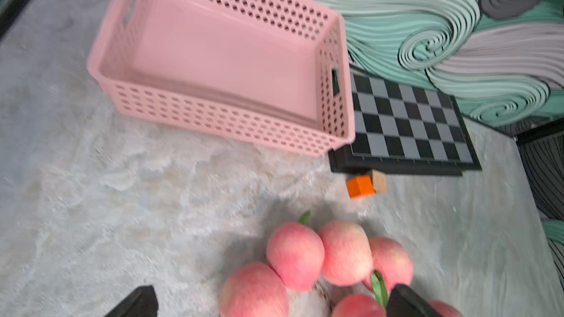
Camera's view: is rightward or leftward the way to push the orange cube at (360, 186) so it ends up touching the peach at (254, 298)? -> leftward
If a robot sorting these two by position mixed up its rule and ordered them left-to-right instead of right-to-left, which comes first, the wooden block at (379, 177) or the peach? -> the peach
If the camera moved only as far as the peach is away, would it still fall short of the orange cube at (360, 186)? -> yes
